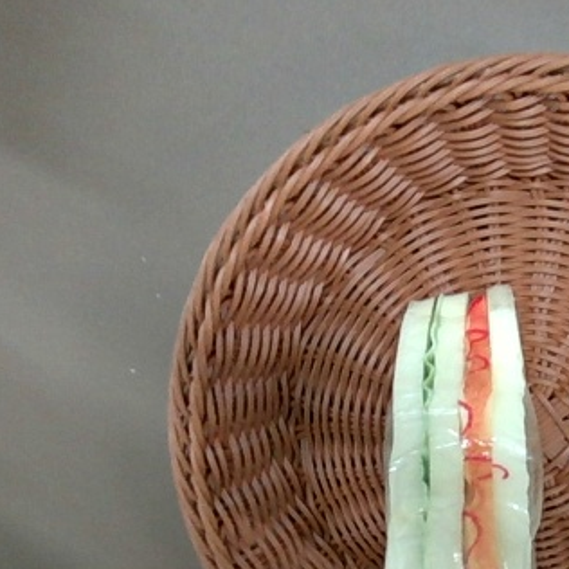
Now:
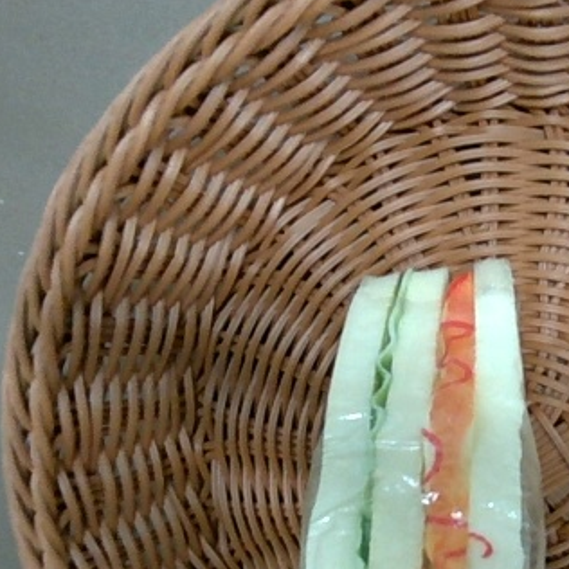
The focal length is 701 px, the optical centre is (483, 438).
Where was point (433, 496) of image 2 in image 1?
[468, 442]
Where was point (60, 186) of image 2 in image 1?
[210, 251]
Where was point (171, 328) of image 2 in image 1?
[274, 344]
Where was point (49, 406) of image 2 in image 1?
[202, 399]
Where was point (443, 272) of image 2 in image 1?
[465, 296]
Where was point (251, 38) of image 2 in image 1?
[336, 152]
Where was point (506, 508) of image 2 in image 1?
[516, 448]
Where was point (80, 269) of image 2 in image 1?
[222, 306]
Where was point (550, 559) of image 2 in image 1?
[550, 496]
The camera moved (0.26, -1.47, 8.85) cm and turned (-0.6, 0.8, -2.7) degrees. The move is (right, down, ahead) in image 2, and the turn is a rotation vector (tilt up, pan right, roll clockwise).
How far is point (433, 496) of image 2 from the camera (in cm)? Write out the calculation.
Same point in image 1: (468, 442)
Lens distortion: small
Corrected for the turn = (468, 442) rotated by (0.6, -0.8, 2.7) degrees = (458, 434)
Parallax in y = 434 − 496 = -62 px
Pixels from centre = 434 − 438 = -4 px
Depth = (focal length × move down − pixels from centre × move ahead) / parallax = (701 × (-1.47) − (-4) × 8.85) / (-62) = (-1030.47 − (-35.4)) / (-62) = -995.07 / (-62) = 16.0 cm
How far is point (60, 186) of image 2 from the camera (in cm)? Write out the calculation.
Same point in image 1: (210, 251)
Lens distortion: small
Corrected for the turn = (210, 251) rotated by (0.6, -0.8, 2.7) degrees = (207, 229)
Parallax in x = 207 − 60 = 147 px
Pixels from centre = 207 − 483 = -276 px
Depth = (focal length × move right − pixels from centre × move ahead) / parallax = (701 × 0.26 − (-276) × 8.85) / 147 = (182.26 − (-2442.6)) / 147 = 2624.86 / 147 = 17.9 cm
